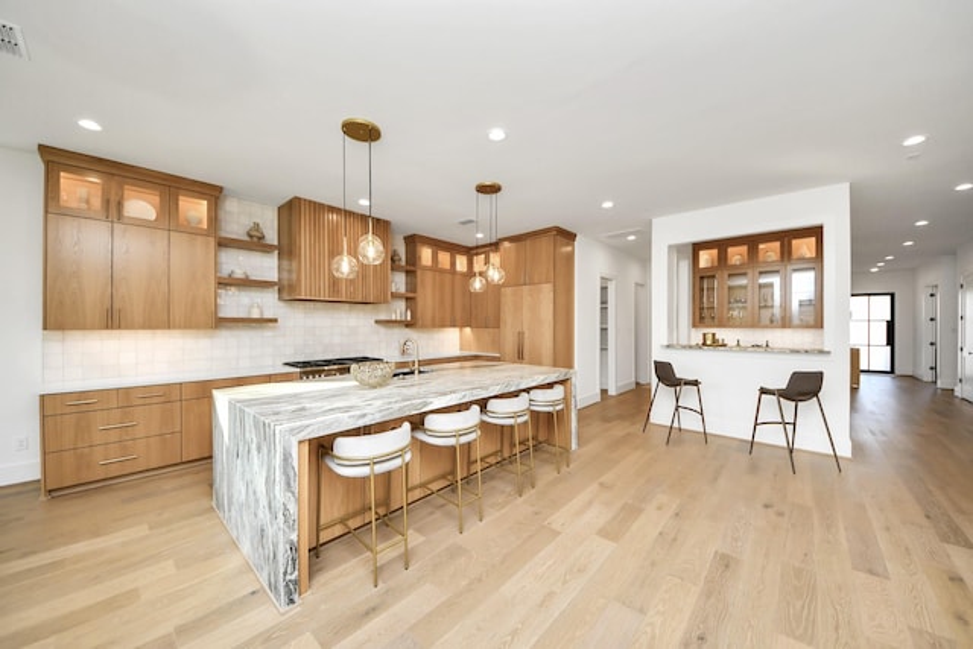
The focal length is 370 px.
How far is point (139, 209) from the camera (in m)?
3.20
